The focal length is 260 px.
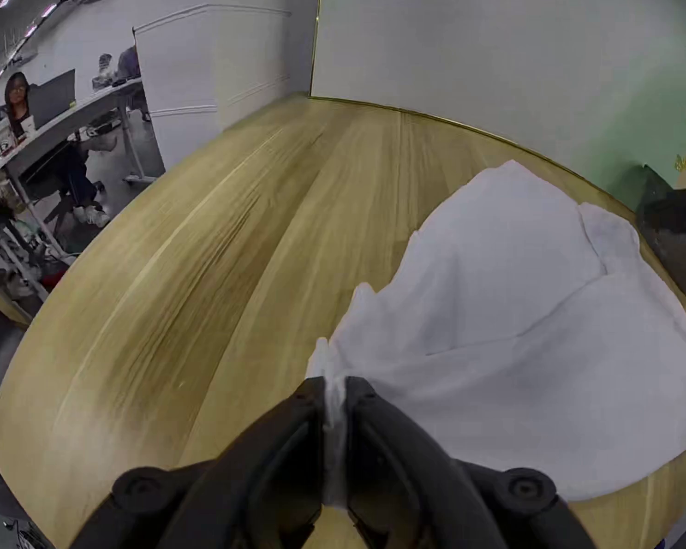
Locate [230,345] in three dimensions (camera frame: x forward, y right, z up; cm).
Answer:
(13.0, -6.0, -3.9)

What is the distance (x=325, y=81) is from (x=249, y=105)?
0.187 m

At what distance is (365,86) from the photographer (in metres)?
0.451

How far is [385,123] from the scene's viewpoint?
399 millimetres

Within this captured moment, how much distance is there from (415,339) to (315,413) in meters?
0.079

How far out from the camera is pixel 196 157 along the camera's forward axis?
26.4 cm

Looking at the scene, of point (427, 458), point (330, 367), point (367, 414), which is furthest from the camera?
point (330, 367)

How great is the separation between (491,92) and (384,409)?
0.612 meters

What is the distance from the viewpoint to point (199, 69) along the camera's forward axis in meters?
0.247

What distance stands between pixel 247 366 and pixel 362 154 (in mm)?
269

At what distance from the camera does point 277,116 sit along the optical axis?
14.79 inches

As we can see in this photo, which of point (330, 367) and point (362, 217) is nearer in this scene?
point (330, 367)

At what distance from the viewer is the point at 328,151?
0.293 meters

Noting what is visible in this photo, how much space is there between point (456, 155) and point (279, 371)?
37.5 centimetres

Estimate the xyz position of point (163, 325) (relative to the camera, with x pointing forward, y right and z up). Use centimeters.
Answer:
(13.0, -10.7, -3.1)

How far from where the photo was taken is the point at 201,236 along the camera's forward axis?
179mm

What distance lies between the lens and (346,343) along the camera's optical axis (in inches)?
5.37

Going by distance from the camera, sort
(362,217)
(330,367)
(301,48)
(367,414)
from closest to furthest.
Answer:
(367,414)
(330,367)
(362,217)
(301,48)

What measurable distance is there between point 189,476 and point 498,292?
198 mm

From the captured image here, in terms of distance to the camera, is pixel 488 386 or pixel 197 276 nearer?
pixel 488 386

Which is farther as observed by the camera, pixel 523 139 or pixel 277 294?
pixel 523 139

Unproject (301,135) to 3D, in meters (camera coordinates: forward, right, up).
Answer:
(0.321, -0.055, 0.189)

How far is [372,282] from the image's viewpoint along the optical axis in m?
0.168
